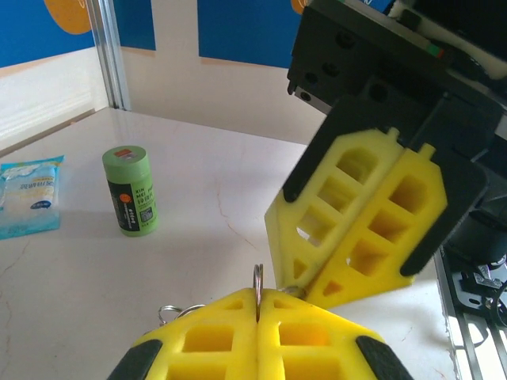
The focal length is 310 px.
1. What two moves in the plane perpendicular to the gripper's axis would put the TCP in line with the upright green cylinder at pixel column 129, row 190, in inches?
It's 5.8 inches left and 3.3 inches down in the gripper's frame.
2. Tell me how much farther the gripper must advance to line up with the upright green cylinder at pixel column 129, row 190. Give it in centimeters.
Close to 25.2 centimeters.
